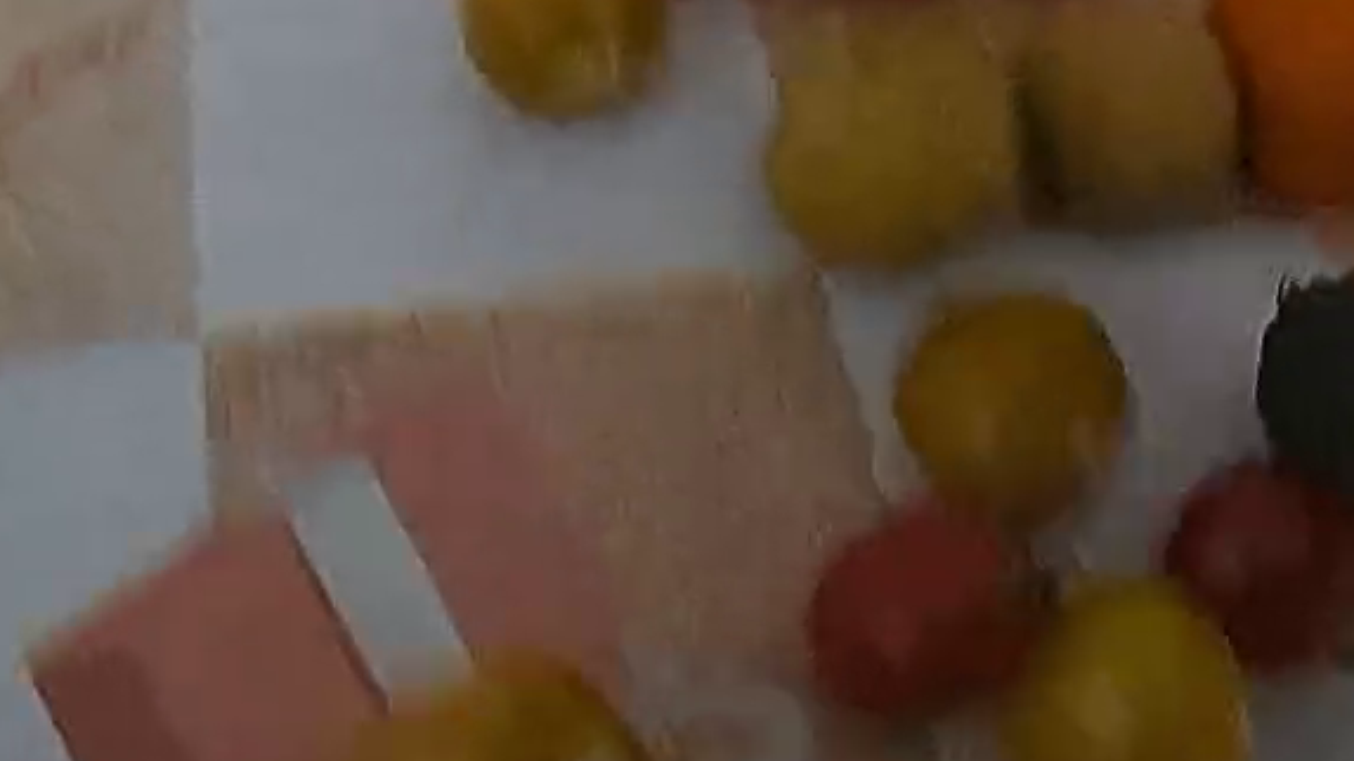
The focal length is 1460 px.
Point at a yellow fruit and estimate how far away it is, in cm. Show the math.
Location: (1010, 388)
Edge pixels: (962, 503), (1064, 298)
Size in pixels = √((1064 - 962)² + (503 - 298)²) = 229 px
True size ≈ 2.1 cm
Distance from the camera = focal length · true size / size in pixels = 1460 · 2.1 / 229 = 13.4 cm
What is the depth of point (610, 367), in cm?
14.4
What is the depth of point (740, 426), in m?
0.142
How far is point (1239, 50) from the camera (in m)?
0.144
